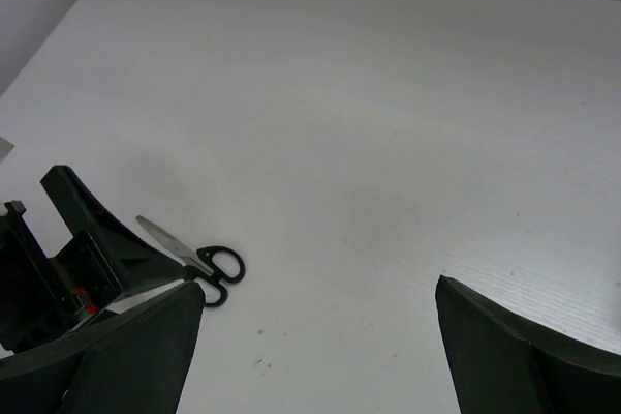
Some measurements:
1. Give me the range from the camera to the scissors. A rough figure will do.
Roughly 42 centimetres from the viewpoint.
2. gripper to the scissors: go left or go right?
Pretty sure it's left.
